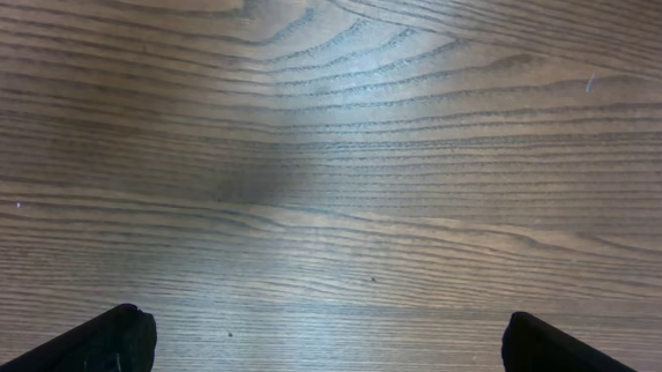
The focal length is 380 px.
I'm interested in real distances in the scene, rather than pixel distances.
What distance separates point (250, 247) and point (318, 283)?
0.056 meters

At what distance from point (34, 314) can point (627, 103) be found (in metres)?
0.430

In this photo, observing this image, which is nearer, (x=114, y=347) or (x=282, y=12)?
(x=114, y=347)

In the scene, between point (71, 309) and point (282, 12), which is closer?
point (282, 12)

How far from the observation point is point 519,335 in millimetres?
89

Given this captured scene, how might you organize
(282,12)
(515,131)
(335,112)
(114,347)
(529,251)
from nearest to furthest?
(114,347)
(282,12)
(335,112)
(515,131)
(529,251)

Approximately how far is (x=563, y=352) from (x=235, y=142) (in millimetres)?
195

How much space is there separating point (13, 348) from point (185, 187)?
0.518 ft

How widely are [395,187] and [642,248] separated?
231mm

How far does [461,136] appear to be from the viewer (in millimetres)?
255

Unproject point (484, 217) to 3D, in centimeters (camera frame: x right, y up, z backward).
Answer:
(11.3, -2.3, -27.6)

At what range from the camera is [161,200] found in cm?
22.9

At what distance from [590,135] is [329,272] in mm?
214

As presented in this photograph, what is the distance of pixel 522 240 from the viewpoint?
288 mm

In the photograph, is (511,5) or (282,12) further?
(511,5)

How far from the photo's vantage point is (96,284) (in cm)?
23.5

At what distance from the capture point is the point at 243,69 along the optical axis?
217mm

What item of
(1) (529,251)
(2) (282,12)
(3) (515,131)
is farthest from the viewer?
(1) (529,251)

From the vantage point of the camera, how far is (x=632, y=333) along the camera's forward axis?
1.118 ft

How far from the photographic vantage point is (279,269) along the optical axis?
0.256 metres

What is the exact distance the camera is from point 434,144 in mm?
253

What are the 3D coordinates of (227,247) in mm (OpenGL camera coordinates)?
(-69, -41, -245)

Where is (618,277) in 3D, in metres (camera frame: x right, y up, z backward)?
(0.245, -0.078, -0.318)
